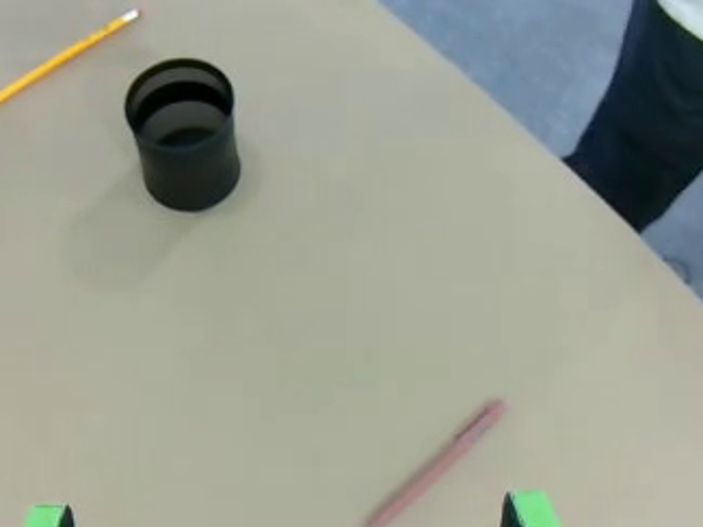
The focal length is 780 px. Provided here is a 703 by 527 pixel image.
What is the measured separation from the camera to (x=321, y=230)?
0.635 metres

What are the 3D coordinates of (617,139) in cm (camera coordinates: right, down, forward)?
(38.7, -18.1, 109.2)

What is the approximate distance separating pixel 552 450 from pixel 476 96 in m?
0.320

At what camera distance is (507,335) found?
0.611 meters

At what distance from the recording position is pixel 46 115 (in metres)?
0.662

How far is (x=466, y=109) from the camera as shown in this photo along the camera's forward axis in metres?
0.694

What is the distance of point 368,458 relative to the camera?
1.850 ft

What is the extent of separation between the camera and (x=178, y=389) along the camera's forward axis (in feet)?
1.880

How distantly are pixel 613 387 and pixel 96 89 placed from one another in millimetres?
514

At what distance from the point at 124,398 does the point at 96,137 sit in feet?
0.778

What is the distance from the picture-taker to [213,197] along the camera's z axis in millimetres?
627

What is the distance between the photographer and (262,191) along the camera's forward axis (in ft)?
2.118

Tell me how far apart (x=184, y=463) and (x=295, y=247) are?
19.1 centimetres

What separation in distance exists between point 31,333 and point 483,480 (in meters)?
0.366

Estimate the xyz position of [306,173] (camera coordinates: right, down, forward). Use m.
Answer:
(-0.037, -0.075, 0.655)

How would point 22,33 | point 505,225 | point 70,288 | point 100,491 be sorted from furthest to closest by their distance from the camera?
point 22,33 > point 505,225 > point 70,288 > point 100,491

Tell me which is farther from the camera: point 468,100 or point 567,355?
point 468,100

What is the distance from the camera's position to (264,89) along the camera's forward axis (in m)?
0.688

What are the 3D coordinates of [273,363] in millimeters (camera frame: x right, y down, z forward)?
(-58, 76, 587)

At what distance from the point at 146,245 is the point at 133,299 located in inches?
1.86

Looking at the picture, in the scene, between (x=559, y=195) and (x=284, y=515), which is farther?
(x=559, y=195)

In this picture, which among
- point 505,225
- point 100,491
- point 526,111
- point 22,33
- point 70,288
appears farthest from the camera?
point 526,111

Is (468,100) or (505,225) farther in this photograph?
(468,100)
